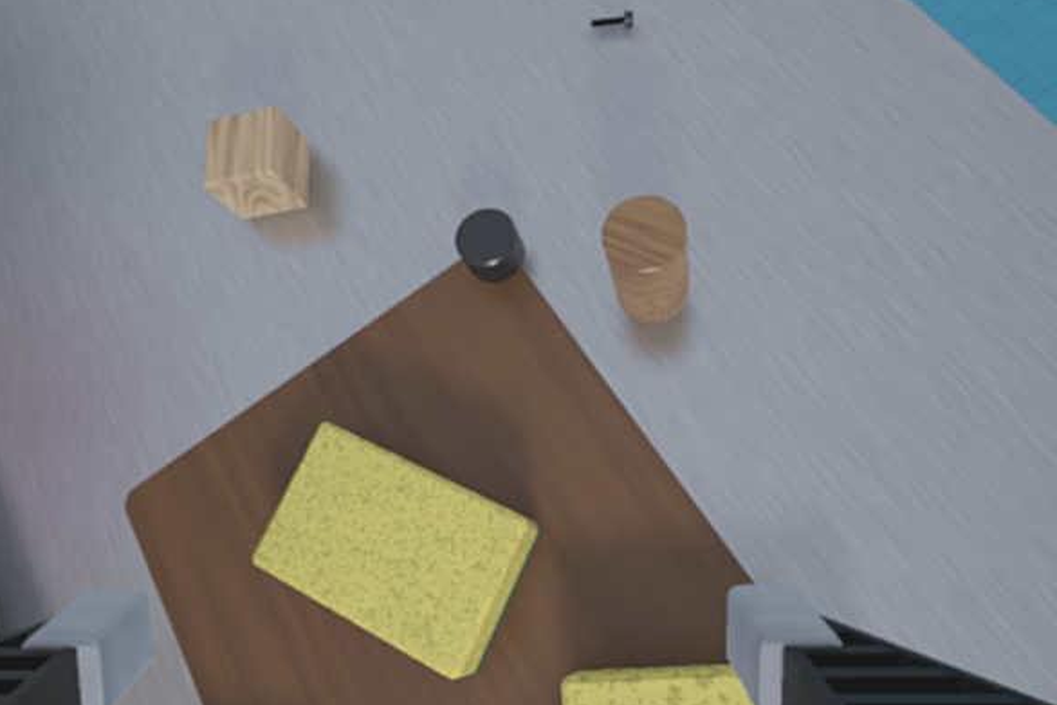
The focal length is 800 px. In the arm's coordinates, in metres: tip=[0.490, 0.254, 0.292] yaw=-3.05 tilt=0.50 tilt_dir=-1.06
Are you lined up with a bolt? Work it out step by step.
Bolt: pixel (614, 20)
Where the gripper would land: (601, 612)
Offset right in the image ≈ 0.021 m
Offset up in the image ≈ 0.264 m
Image right, in the arm's axes = (cos(yaw), sin(yaw)) = (cos(-3.05), sin(-3.05)) = (-0.996, -0.091)
Image up, in the arm's axes = (-sin(yaw), cos(yaw)) = (0.091, -0.996)
Move = offset right · image right + offset up · image up = 0.021 · (-0.996, -0.091) + 0.264 · (0.091, -0.996) = (0.003, -0.265) m
New position = tip + move = (0.490, 0.254) + (0.003, -0.265) = (0.493, -0.011) m
Distance to move = √(0.003² + (-0.265)²) = 0.265 m
Lined up (within 0.02 m)? 0.265 ≥ 0.02, so no
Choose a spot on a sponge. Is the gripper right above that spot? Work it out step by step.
Sponge: pixel (397, 550)
Where the gripper would land: (601, 612)
Offset right in the image ≈ -0.070 m
Offset up in the image ≈ 0.023 m
Image right, in the arm's axes = (cos(yaw), sin(yaw)) = (cos(-3.05), sin(-3.05)) = (-0.996, -0.091)
Image up, in the arm's axes = (-sin(yaw), cos(yaw)) = (0.091, -0.996)
Move = offset right · image right + offset up · image up = -0.070 · (-0.996, -0.091) + 0.023 · (0.091, -0.996) = (0.072, -0.017) m
New position = tip + move = (0.490, 0.254) + (0.072, -0.017) = (0.562, 0.237) m
Distance to move = √(0.072² + (-0.017)²) = 0.074 m
Lined up (within 0.02 m)? 0.074 ≥ 0.02, so no
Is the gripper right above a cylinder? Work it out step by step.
Cylinder: pixel (648, 256)
Where the gripper would land: (601, 612)
Offset right in the image ≈ 0.029 m
Offset up in the image ≈ 0.119 m
Image right, in the arm's axes = (cos(yaw), sin(yaw)) = (cos(-3.05), sin(-3.05)) = (-0.996, -0.091)
Image up, in the arm's axes = (-sin(yaw), cos(yaw)) = (0.091, -0.996)
Move = offset right · image right + offset up · image up = 0.029 · (-0.996, -0.091) + 0.119 · (0.091, -0.996) = (-0.018, -0.121) m
New position = tip + move = (0.490, 0.254) + (-0.018, -0.121) = (0.472, 0.133) m
Distance to move = √((-0.018)² + (-0.121)²) = 0.122 m
Lined up (within 0.02 m)? 0.122 ≥ 0.02, so no
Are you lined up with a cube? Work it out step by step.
Cube: pixel (257, 163)
Where the gripper would land: (601, 612)
Offset right in the image ≈ -0.142 m
Offset up in the image ≈ 0.196 m
Image right, in the arm's axes = (cos(yaw), sin(yaw)) = (cos(-3.05), sin(-3.05)) = (-0.996, -0.091)
Image up, in the arm's axes = (-sin(yaw), cos(yaw)) = (0.091, -0.996)
Move = offset right · image right + offset up · image up = -0.142 · (-0.996, -0.091) + 0.196 · (0.091, -0.996) = (0.159, -0.182) m
New position = tip + move = (0.490, 0.254) + (0.159, -0.182) = (0.649, 0.072) m
Distance to move = √(0.159² + (-0.182)²) = 0.242 m
Lined up (within 0.02 m)? 0.242 ≥ 0.02, so no
